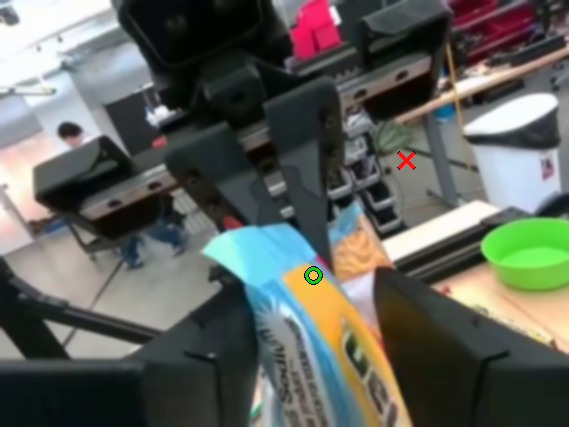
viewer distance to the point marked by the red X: 371 cm
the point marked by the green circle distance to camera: 10 cm
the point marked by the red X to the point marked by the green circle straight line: 382 cm
